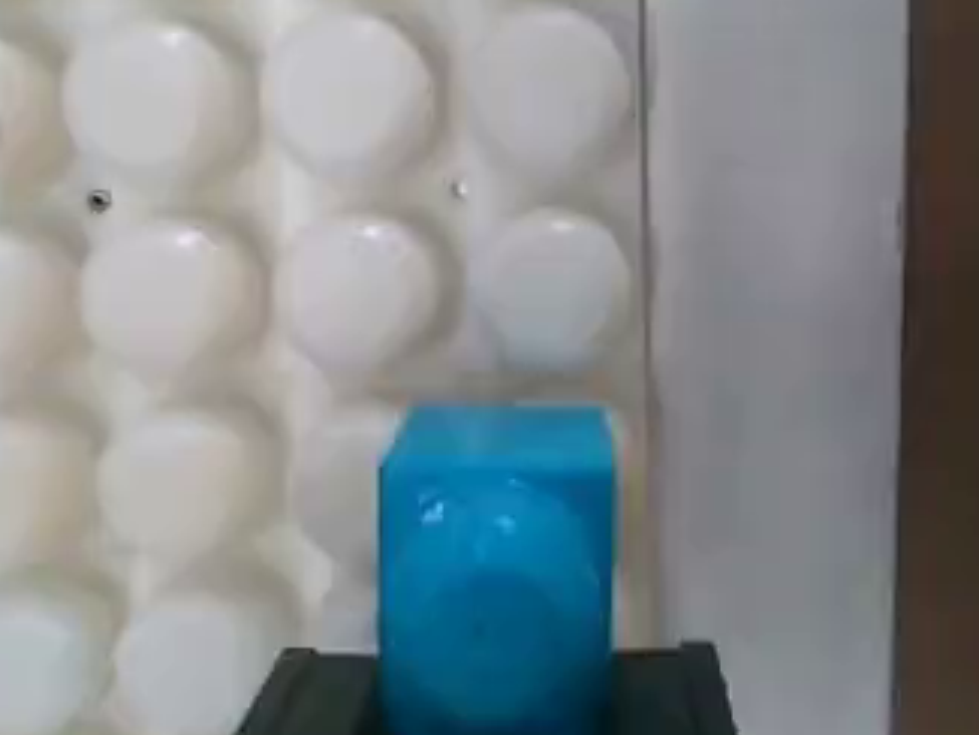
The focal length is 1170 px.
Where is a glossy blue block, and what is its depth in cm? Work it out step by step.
Pixel: (498, 495)
Edges: (390, 725), (591, 725)
Apparent size = 591 - 390 = 201 px
Physical size ≈ 2.2 cm
Depth = focal length · physical size / apparent size = 1170 · 2.2 / 201 = 12.8 cm
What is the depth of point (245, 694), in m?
0.20
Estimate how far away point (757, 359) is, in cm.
21.1
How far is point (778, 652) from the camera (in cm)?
22.0
